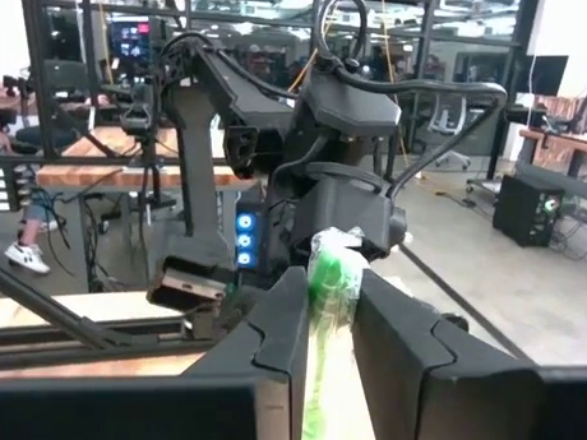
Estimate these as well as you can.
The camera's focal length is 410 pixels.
[INFO] range to the spot at pixel [549, 339]: 213 cm.
[INFO] distance from camera to the spot at pixel [386, 397]: 8 cm.
[INFO] range to the spot at pixel [484, 19]: 477 cm.
[INFO] less depth (the spot at pixel [144, 281] vs the spot at pixel [143, 346]): The spot at pixel [143, 346].
[INFO] depth of the spot at pixel [19, 344]: 59 cm.
